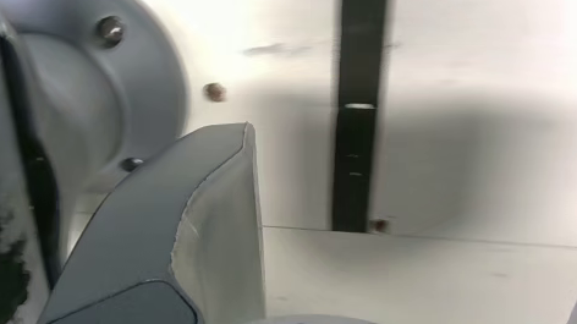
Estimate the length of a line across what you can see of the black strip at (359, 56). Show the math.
Physical span ≈ 1.9 cm
Edge pixels: (337, 55), (383, 59)
Span in pixels = √((383 − 337)² + (59 − 55)²) = 46 px
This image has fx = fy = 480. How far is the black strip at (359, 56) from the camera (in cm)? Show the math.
Depth = focal length × physical span ÷ span in pixels = 480 × 1.9 ÷ 46 = 19.8 cm
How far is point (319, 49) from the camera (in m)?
0.194
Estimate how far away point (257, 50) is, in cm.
19.8
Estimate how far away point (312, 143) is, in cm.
21.7
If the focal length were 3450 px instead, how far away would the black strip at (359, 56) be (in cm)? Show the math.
Depth = focal length × physical span ÷ span in pixels = 3450 × 1.9 ÷ 46 = 142.5 cm
